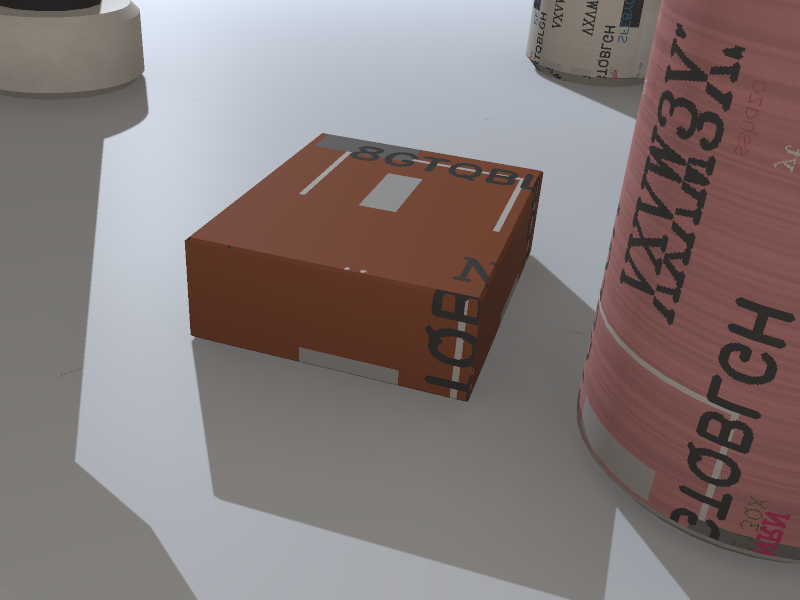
Depth to the box located at (x=368, y=262), please. I need it in cm. Roughly is fine. Just the number.
20
Distance from camera to the spot at pixel (x=614, y=131): does it exceed 90 cm?
No.
Tell me the distance from the viewpoint to the spot at pixel (x=535, y=62). I need it in cm. Roughly is fine. Just the number.
47
From where the camera is, is the spot at pixel (x=285, y=483) the more distant one compared to the spot at pixel (x=710, y=260)?
Yes.
